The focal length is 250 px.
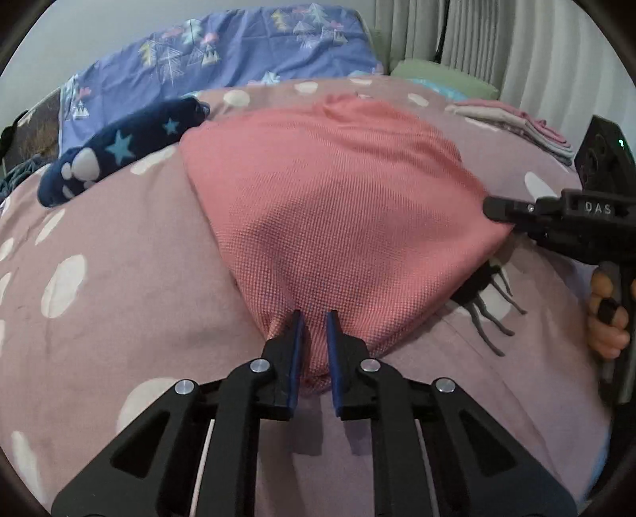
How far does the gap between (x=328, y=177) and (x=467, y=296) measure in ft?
0.351

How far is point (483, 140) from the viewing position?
24.6 centimetres

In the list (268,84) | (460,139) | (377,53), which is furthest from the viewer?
(377,53)

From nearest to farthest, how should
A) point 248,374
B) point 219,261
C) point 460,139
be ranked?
point 248,374 < point 219,261 < point 460,139

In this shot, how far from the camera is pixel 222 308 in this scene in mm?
113

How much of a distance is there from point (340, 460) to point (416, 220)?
0.423 ft

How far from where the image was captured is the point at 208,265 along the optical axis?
130 mm

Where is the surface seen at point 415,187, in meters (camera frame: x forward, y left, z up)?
(0.145, -0.066, 0.046)

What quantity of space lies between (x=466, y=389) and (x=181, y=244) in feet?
0.594

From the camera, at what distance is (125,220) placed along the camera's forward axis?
0.159 m

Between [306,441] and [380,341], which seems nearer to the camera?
[306,441]

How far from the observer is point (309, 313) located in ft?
0.361

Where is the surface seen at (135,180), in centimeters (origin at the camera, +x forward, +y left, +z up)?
(20.4, 19.7, 8.5)

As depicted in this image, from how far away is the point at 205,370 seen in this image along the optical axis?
0.302ft

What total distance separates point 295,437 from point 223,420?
48 mm

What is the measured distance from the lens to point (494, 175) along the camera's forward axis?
7.48 inches

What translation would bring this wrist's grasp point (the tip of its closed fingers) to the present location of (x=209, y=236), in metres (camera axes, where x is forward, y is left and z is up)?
(0.015, 0.068, 0.048)

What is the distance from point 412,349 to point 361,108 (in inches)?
8.59

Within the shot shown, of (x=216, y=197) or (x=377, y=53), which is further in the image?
(x=377, y=53)

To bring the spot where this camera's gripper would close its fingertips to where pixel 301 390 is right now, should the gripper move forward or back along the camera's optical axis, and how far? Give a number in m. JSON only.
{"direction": "back", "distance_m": 0.034}

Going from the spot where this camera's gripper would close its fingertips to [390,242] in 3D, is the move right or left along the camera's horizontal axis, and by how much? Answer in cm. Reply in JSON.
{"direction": "right", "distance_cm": 4.0}

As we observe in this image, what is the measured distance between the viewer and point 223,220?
12.3 cm

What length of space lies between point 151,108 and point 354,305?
1.278ft

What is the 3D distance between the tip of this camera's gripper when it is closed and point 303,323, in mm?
26

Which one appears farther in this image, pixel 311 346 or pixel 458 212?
pixel 458 212

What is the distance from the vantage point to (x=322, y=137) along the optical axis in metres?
0.171

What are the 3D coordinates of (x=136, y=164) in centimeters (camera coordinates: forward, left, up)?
(24.2, 23.8, 12.4)
